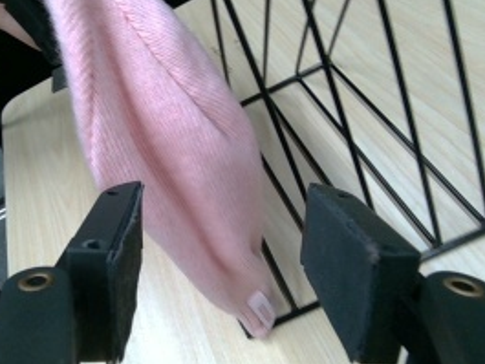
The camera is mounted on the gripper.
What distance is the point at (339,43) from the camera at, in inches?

14.8 in.

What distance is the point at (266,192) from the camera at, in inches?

12.2 in.

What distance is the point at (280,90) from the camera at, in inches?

14.2 in.

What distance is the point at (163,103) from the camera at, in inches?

5.9 in.

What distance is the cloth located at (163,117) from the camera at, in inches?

6.0 in.

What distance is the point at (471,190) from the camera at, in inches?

10.9 in.

